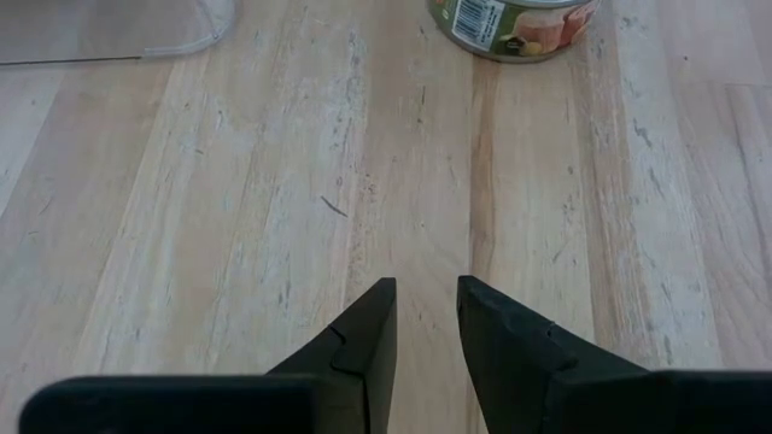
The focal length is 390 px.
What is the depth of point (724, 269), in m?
0.15
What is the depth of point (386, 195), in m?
0.16
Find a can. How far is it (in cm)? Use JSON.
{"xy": [510, 30], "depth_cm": 16.8}
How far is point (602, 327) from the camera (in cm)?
14.3
